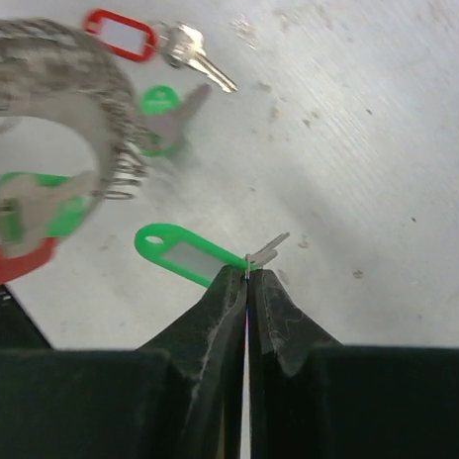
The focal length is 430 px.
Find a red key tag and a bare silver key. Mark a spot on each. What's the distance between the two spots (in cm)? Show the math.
Red key tag: pixel (126, 34), depth ≈ 26.0 cm
Bare silver key: pixel (183, 50), depth ≈ 25.6 cm
Offset in the image plane ≈ 3.7 cm
Depth offset = 26.0 − 25.6 = 0.4 cm
Total distance = √(offset in the image plane² + depth offset²) = √(3.7² + 0.4²) = 3.7 cm
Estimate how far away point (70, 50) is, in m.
0.13
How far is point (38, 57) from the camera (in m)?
0.12
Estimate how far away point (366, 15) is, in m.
0.24
